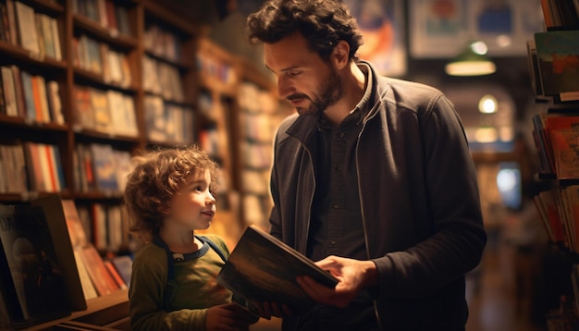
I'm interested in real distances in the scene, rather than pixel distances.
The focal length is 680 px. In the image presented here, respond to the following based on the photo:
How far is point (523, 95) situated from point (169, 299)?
1255 centimetres

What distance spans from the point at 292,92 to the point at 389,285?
66 centimetres

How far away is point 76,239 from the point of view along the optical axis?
10.2 feet

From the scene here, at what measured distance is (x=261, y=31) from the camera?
212 cm

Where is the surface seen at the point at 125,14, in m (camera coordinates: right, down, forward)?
(-1.30, -1.20, 5.41)

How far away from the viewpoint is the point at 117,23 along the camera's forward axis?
530cm

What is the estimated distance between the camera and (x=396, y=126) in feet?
6.91

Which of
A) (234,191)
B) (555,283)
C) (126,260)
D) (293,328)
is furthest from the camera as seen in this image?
(234,191)

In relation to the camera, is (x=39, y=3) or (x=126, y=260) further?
(x=39, y=3)

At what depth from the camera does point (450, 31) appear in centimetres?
800

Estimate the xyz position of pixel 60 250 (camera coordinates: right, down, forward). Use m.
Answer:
(-0.85, 0.32, 2.54)

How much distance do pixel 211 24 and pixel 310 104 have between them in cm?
515

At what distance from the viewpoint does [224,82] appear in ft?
24.4

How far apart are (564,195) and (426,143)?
0.83 metres

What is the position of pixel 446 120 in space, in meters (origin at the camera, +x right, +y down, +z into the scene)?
(0.47, -0.13, 2.05)

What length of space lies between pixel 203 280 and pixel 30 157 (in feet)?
7.68

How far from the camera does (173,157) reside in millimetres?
2260

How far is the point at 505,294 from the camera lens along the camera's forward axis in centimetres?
941

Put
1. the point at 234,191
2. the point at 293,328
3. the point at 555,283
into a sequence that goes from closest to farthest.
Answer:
the point at 293,328
the point at 555,283
the point at 234,191

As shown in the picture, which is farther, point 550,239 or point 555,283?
point 555,283

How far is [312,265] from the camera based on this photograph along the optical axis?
1.77 meters

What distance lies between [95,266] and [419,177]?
1.64 metres

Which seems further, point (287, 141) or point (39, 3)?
point (39, 3)
